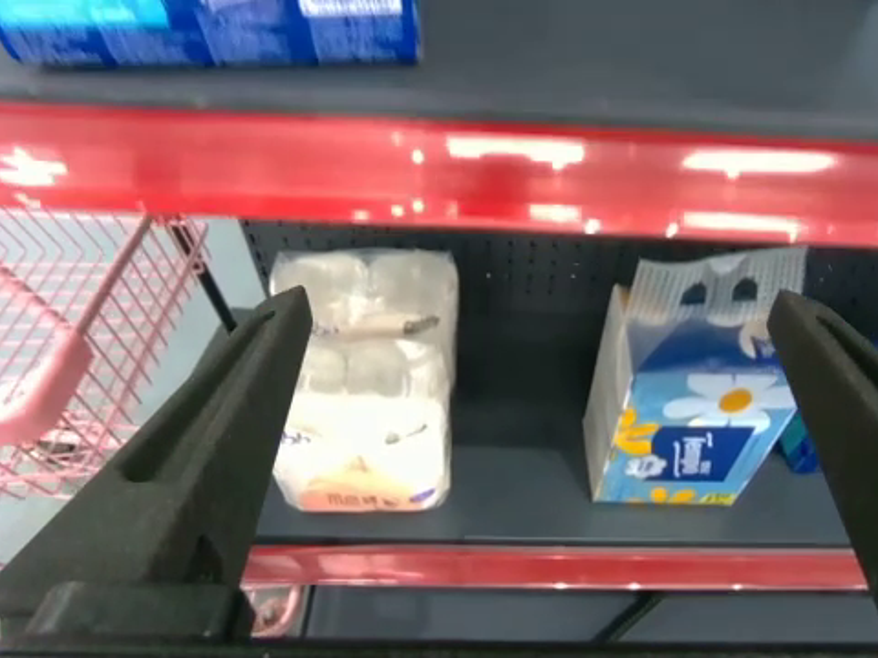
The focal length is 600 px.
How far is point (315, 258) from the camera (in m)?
0.53
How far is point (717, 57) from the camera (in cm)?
26.4
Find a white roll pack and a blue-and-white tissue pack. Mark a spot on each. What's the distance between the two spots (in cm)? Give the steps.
White roll pack: pixel (366, 373), depth: about 46.9 cm
Blue-and-white tissue pack: pixel (695, 395), depth: about 43.7 cm
Gap in the image plane: about 24.7 cm
Depth gap = 46.9 - 43.7 = 3.2 cm
Total distance = sqrt(gap in the image plane^2 + depth gap^2) = sqrt(24.7^2 + 3.2^2) = 24.9 cm
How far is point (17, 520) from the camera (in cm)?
87.3
